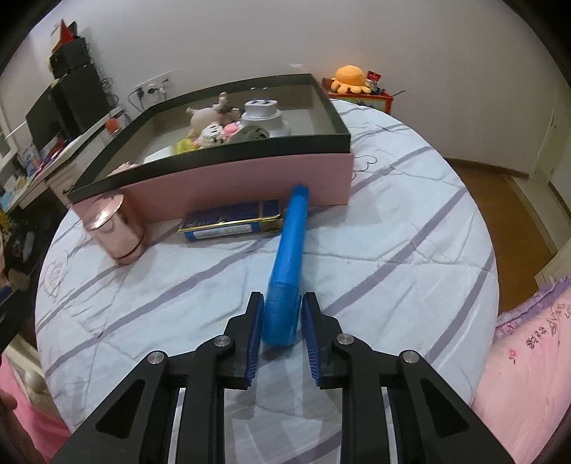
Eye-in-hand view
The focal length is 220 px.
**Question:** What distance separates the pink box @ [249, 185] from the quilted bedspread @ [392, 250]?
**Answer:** 4.3 inches

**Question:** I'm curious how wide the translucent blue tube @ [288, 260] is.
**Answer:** 0.6 inches

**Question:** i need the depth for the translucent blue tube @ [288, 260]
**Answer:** 4.6 inches

